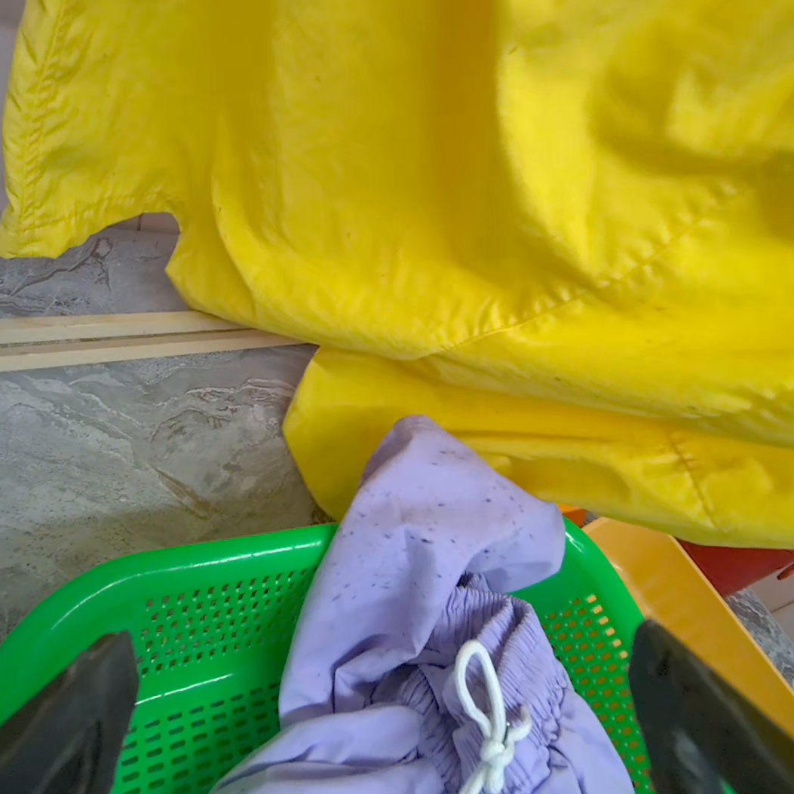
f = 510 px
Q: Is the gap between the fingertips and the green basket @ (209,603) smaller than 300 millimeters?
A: yes
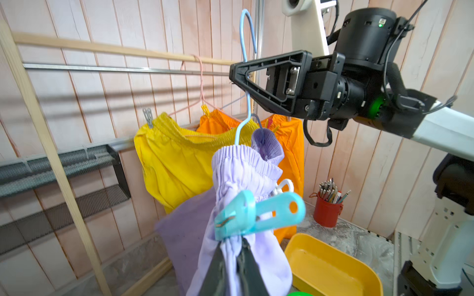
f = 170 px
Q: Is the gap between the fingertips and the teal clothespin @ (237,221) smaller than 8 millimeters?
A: no
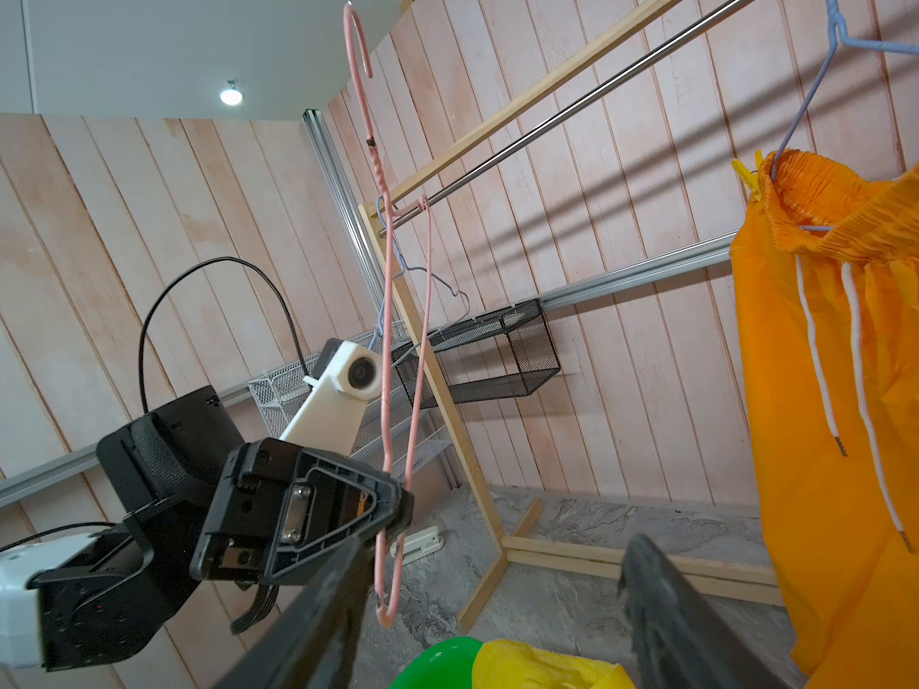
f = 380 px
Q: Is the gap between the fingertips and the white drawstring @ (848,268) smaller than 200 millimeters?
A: no
